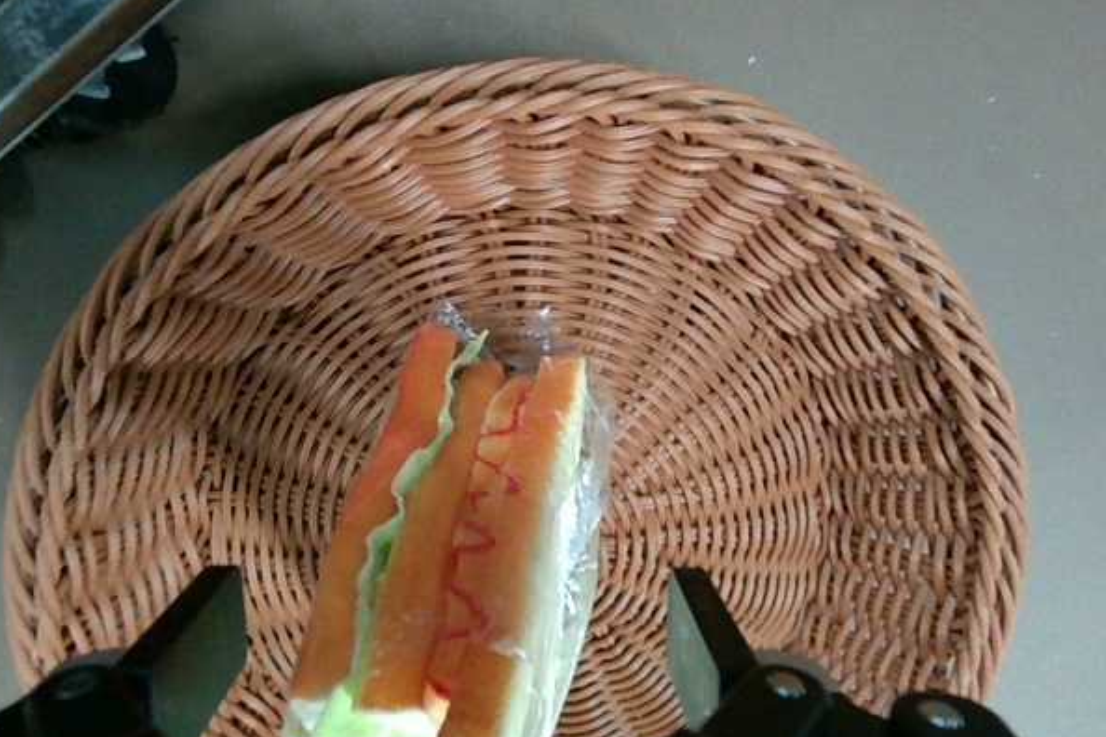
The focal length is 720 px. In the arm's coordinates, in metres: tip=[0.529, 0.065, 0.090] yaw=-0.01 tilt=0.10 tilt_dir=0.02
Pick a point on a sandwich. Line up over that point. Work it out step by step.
Sandwich: pixel (501, 548)
Spot straight below the gripper: (461, 583)
Offset right in the image ~ 0.008 m
Offset up in the image ~ 0.013 m
Image right, in the arm's axes = (cos(yaw), sin(yaw)) = (cos(-0.01), sin(-0.01)) = (1.000, -0.010)
Image up, in the arm's axes = (-sin(yaw), cos(yaw)) = (0.010, 1.000)
Move = offset right * image right + offset up * image up = 0.008 * (1.000, -0.010) + 0.013 * (0.010, 1.000) = (0.008, 0.013) m
Goal = tip + move = (0.529, 0.065) + (0.008, 0.013) = (0.537, 0.078) m
Distance to move = sqrt(0.008**2 + 0.013**2) = 0.015 m
Lined up already (within 0.02 m)? 0.015 < 0.02, so yes
